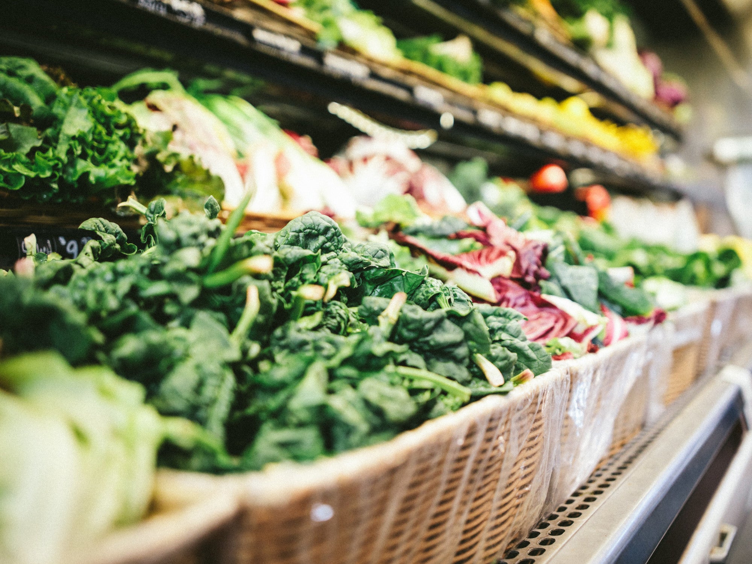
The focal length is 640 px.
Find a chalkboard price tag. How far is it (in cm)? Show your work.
Pixel: (276, 40)
Endpoints: (252, 32), (300, 48)
Size in pixels = √((300 − 252)² + (48 − 32)²) = 51 px
Actual size ≈ 7.6 cm
Distance = focal length × actual size / size in pixels = 640 × 7.6 / 51 = 95.4 cm
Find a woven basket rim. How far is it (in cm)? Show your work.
Pixel: (355, 460)
Endpoints: (174, 490), (565, 376)
Size in pixels = √((565 − 174)² + (490 − 376)²) = 407 px
Actual size ≈ 27.1 cm
Distance = focal length × actual size / size in pixels = 640 × 27.1 / 407 = 42.6 cm
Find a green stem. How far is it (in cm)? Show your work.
Pixel: (228, 234)
Endpoints: (207, 273), (249, 191)
Size in pixels = √((249 − 207)² + (273 − 191)²) = 92 px
Actual size ≈ 7.3 cm
Distance = focal length × actual size / size in pixels = 640 × 7.3 / 92 = 50.8 cm
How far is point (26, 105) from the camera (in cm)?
71.8
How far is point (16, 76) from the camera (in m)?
0.74
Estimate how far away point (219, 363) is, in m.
0.48
